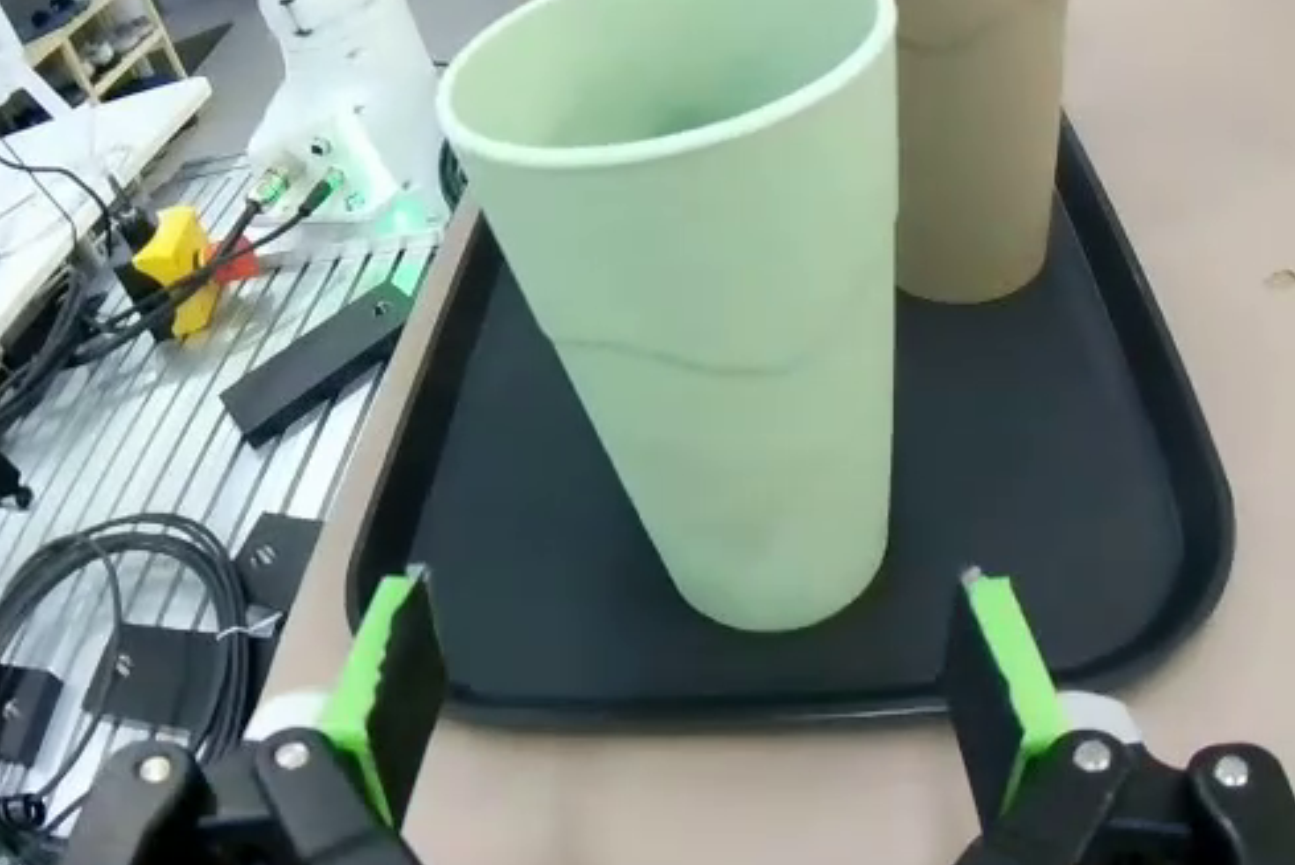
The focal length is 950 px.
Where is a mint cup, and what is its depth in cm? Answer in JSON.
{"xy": [625, 199], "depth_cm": 14.6}
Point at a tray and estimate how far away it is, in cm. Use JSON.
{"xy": [1053, 464], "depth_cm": 26.8}
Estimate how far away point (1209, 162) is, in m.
0.36
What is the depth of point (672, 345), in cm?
17.0
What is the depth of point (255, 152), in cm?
75.2
